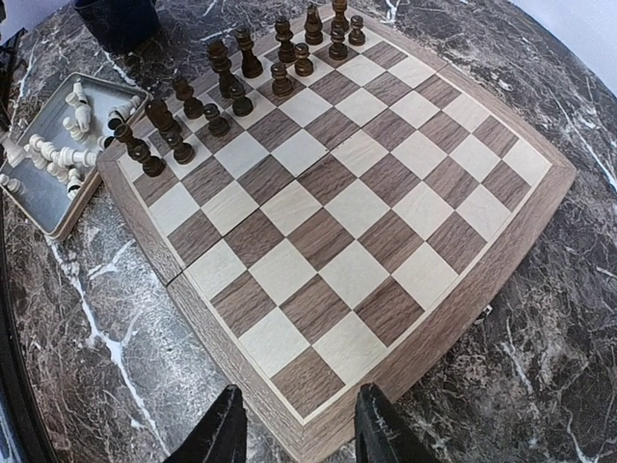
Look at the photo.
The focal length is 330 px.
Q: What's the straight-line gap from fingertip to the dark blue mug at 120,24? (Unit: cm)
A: 41 centimetres.
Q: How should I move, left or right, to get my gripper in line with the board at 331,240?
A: Right.
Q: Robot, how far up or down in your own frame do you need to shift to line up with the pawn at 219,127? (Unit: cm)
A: Up 6 centimetres.
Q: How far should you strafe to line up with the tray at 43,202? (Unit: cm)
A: Left 26 centimetres.
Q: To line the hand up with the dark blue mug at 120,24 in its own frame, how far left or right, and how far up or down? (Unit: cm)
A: Left 21 centimetres, then up 18 centimetres.
